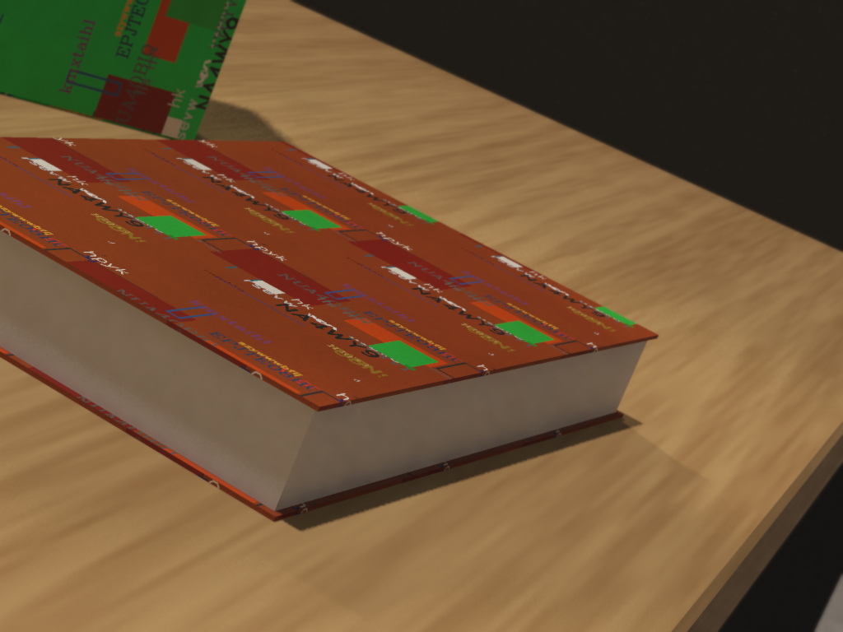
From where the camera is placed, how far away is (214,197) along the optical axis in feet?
1.611

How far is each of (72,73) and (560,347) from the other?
201 millimetres

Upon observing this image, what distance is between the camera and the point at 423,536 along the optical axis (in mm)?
407

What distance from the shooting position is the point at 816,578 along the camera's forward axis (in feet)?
3.120

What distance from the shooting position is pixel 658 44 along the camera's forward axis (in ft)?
3.096

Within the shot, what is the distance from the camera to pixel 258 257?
45.6 centimetres

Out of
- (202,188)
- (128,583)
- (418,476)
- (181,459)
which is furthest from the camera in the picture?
(202,188)

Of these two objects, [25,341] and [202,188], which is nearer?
[25,341]

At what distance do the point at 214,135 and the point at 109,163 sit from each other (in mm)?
183

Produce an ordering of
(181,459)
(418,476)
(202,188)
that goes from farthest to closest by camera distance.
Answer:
(202,188) → (418,476) → (181,459)

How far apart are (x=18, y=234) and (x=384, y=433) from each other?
8.0 cm

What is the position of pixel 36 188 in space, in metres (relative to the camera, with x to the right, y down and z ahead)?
(-0.079, -0.026, 0.440)

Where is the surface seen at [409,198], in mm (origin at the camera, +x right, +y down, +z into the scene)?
(-4, -38, 688)

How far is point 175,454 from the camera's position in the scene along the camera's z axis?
1.291 feet

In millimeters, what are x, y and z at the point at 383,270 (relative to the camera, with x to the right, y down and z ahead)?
(-9, -10, 488)

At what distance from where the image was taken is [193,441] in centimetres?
39.3

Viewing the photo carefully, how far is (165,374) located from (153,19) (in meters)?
0.245

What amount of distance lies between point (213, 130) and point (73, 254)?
0.268 m

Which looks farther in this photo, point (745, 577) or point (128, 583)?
point (745, 577)

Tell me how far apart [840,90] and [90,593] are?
65.1 centimetres

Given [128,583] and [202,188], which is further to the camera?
[202,188]

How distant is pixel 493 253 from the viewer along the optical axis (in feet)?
1.798

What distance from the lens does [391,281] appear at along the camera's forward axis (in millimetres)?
481
